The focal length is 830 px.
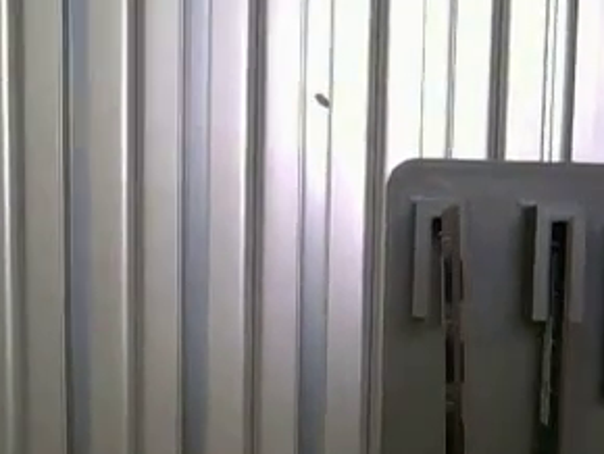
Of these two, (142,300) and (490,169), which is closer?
(490,169)

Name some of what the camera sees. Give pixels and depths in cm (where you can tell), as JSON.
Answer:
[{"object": "ram", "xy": [453, 380]}, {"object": "ribbed metal table", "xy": [144, 232], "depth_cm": 28.1}]

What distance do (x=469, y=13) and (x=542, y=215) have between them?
7.4cm

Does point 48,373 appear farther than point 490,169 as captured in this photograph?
Yes

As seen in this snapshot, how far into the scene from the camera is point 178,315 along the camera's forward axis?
0.915ft

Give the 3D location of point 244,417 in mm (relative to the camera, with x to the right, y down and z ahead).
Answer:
(-19, 64, 276)

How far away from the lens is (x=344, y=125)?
27.4 cm

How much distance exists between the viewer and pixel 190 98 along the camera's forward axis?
280 mm

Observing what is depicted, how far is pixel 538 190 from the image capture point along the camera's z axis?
0.258 m

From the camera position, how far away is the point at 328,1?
0.276 m

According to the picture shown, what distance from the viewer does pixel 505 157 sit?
0.267m

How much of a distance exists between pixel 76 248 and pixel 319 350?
88mm

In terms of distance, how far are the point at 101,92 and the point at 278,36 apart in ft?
0.199

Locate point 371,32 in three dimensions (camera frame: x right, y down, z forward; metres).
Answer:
(0.023, -0.062, 0.274)

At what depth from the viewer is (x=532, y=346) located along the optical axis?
0.257 meters

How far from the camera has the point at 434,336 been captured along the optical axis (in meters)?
0.261
